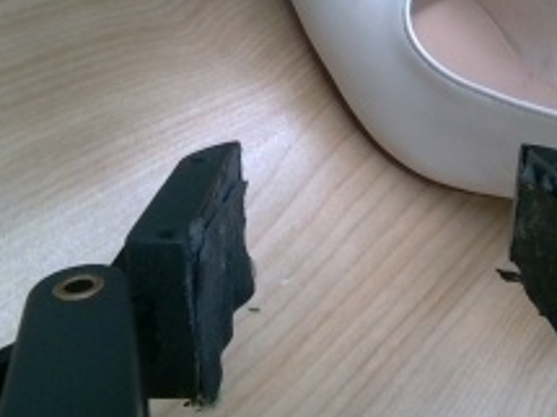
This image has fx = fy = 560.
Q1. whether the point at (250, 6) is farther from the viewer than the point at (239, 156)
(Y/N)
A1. Y

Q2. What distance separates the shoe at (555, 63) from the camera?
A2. About 19 centimetres

